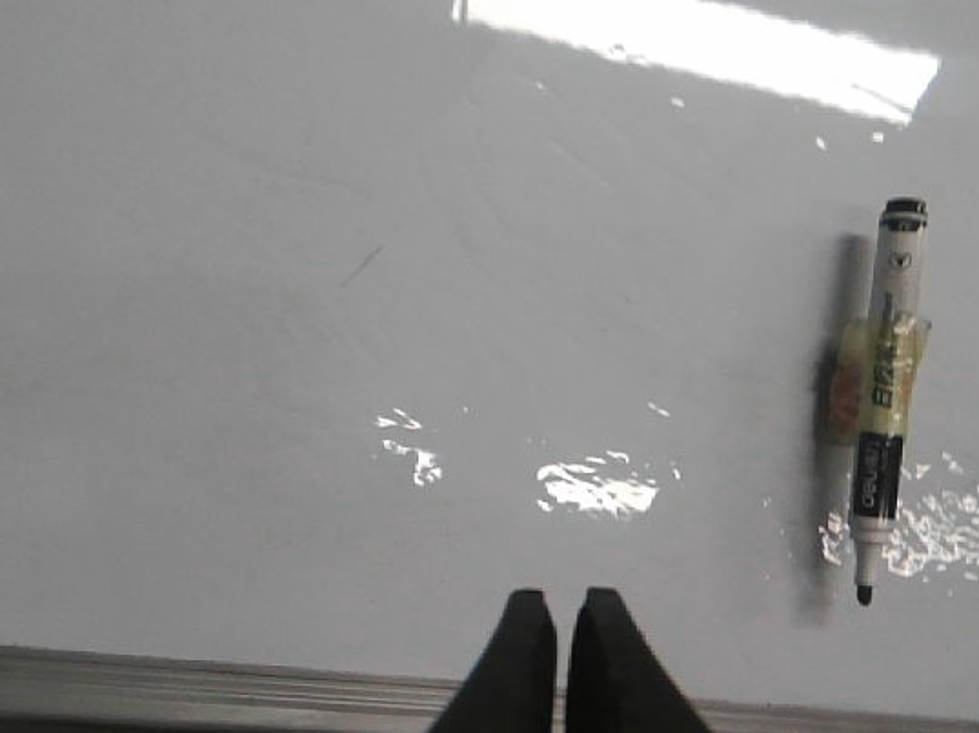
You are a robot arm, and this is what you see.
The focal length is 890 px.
1. How much distance separates the camera from the marker?
[A] 6.8 in [B] 20.2 in [C] 35.0 in [D] 11.7 in
[D]
2. I'm aiming for the marker: left or right from here?
[A] right [B] left
[A]
